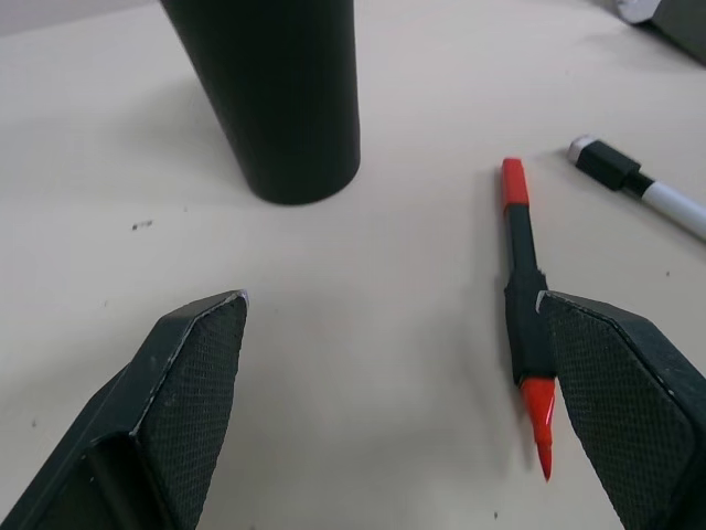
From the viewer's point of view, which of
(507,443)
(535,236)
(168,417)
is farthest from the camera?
(535,236)

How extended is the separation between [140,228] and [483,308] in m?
0.156

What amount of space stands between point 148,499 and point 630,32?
34.0 cm

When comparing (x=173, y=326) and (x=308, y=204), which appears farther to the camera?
(x=308, y=204)

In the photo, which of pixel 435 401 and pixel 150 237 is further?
pixel 150 237

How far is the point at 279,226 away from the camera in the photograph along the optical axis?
19.7cm

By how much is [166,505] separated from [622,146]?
23.0cm

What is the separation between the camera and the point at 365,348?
0.150 m

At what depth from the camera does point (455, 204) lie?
0.193m

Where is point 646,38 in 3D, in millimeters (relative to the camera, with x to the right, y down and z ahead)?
(178, -140, 262)

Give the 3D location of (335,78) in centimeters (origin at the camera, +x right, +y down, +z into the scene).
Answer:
(-0.7, -7.3, 16.8)

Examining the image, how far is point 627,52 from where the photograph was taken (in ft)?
0.835

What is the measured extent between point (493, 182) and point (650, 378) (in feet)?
0.484

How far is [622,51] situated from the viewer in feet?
0.840

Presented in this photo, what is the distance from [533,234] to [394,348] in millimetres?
78

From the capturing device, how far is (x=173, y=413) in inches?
2.53

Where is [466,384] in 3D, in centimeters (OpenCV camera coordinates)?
(3.7, 3.8, 14.2)

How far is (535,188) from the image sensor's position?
0.639ft

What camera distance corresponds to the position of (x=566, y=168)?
200 millimetres

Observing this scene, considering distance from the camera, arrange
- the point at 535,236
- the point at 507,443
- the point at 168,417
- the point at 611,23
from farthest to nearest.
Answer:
the point at 611,23, the point at 535,236, the point at 507,443, the point at 168,417

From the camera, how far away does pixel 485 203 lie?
7.55 inches

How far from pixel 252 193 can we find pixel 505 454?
6.14 inches

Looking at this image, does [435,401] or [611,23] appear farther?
[611,23]
